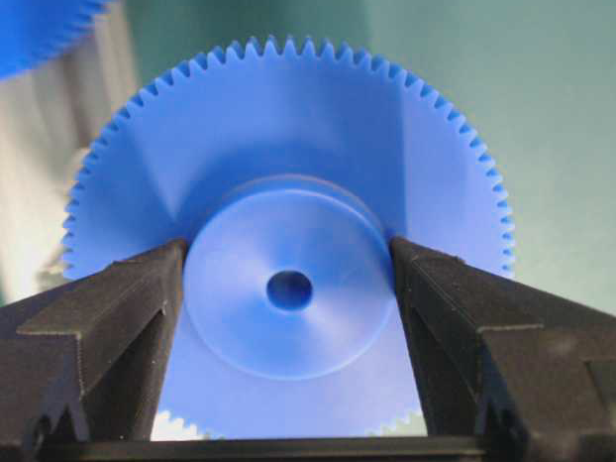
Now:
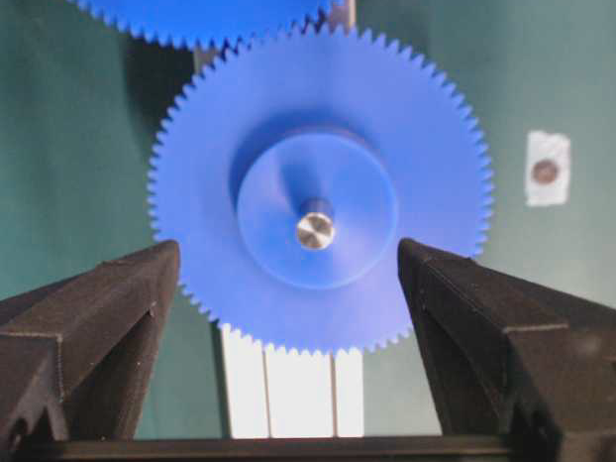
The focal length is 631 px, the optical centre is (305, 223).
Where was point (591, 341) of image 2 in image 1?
on the gripper
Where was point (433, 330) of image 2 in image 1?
on the gripper
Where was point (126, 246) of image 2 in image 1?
out of view
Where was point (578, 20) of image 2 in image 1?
[368, 42]
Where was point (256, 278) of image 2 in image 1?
hidden
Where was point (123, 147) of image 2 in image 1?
out of view
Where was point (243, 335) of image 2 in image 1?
hidden
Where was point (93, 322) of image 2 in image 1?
on the gripper
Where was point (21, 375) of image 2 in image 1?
on the gripper
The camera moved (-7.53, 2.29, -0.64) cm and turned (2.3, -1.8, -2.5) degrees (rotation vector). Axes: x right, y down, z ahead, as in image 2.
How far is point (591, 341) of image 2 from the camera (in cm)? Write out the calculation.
In image 1: it moves with the camera, so can't triangulate
Depth by eye ~ 9.1 cm
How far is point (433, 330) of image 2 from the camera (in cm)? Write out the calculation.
In image 1: it moves with the camera, so can't triangulate
Depth by eye ~ 13.9 cm
